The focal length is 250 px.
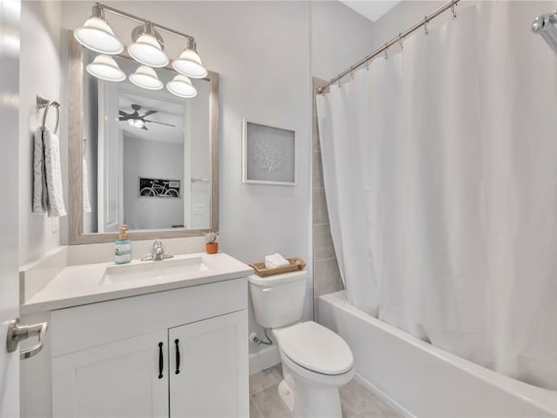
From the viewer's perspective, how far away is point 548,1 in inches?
34.6

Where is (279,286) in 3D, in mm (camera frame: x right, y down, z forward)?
(11, 466, 1502)

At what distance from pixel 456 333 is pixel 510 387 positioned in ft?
0.81

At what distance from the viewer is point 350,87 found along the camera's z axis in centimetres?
168

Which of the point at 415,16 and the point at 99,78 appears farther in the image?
the point at 415,16

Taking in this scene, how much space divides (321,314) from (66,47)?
214cm

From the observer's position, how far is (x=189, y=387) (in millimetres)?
1028

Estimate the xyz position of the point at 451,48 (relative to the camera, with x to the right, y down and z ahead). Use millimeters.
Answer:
(808, -746, 1134)

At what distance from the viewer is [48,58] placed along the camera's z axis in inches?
42.8

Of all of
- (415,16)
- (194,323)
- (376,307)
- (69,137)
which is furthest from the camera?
(415,16)

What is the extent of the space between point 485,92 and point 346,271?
1245 mm

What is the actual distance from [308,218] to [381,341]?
0.94m

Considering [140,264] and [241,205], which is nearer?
[140,264]

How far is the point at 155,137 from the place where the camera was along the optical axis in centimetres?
143

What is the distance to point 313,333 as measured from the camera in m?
1.44

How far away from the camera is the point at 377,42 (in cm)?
227

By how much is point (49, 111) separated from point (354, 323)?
193 centimetres

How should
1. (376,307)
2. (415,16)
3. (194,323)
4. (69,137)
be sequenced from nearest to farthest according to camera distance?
(194,323), (69,137), (376,307), (415,16)

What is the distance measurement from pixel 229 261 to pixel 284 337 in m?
0.54

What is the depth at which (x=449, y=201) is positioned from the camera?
116cm

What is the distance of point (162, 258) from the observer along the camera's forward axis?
4.38 ft

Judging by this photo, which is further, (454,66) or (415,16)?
(415,16)

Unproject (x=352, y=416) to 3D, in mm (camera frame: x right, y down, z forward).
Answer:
(401, 1119, 1327)
